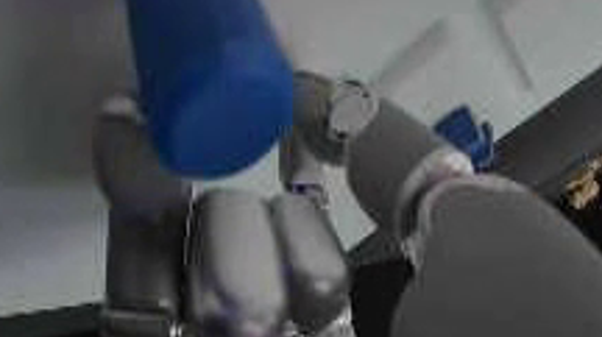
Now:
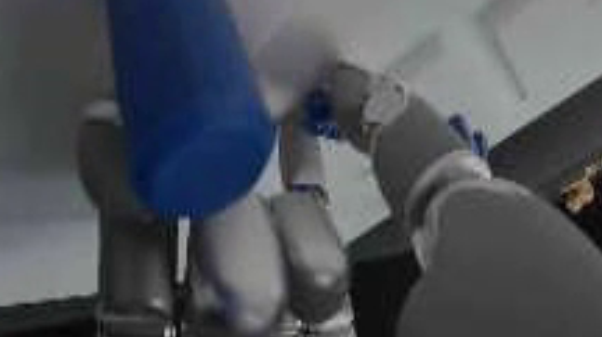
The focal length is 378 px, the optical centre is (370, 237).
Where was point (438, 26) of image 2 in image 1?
[442, 15]
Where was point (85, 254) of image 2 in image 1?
[90, 261]
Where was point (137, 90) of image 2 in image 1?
[156, 56]
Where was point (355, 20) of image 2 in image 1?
[362, 8]
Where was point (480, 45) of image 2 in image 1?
[485, 33]
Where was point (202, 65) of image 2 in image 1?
[226, 16]
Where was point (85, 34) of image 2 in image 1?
[94, 19]
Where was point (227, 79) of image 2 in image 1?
[252, 29]
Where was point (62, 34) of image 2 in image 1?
[71, 19]
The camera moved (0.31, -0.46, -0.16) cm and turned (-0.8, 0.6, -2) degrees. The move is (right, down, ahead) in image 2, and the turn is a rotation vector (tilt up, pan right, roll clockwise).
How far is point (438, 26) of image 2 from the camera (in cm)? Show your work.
Match in image 1: (442, 15)
Lens distortion: too large to triangulate
Depth ≈ 12.5 cm
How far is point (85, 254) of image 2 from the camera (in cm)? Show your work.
Match in image 1: (90, 261)
Lens distortion: too large to triangulate
Depth ≈ 15.0 cm
